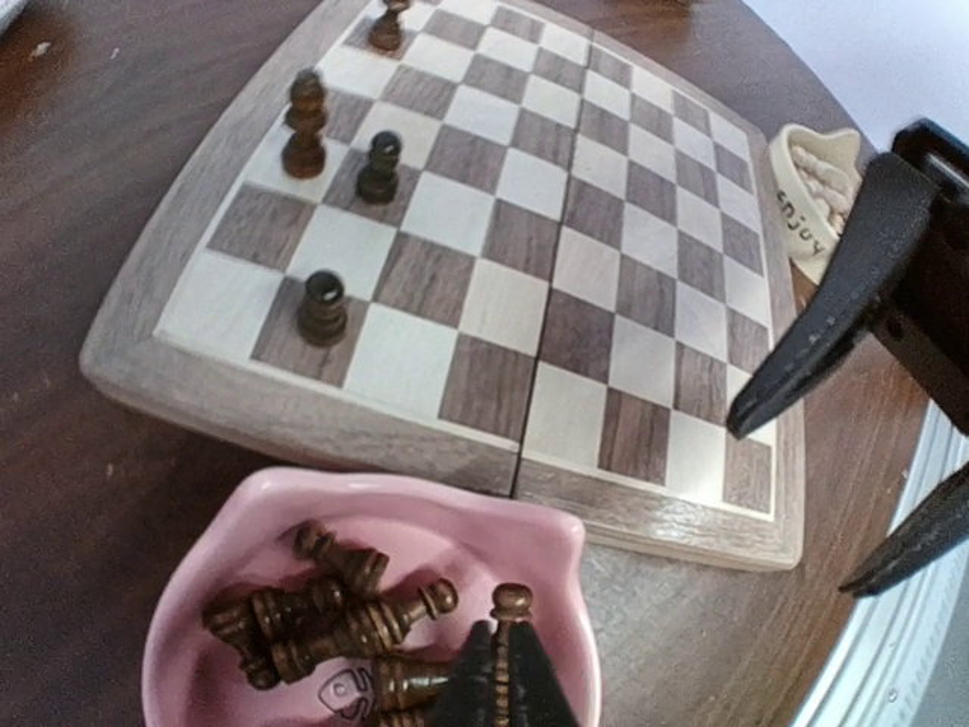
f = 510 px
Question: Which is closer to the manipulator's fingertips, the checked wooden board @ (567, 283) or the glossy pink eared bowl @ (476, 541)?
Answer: The glossy pink eared bowl

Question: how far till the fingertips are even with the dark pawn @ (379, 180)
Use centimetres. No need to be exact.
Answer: About 11 centimetres

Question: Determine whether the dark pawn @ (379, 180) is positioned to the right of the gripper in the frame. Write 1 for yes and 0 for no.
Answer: 0

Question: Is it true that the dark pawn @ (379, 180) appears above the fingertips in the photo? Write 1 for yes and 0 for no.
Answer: 1

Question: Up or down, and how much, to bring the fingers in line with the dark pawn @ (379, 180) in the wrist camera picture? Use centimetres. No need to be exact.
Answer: Up by 8 centimetres

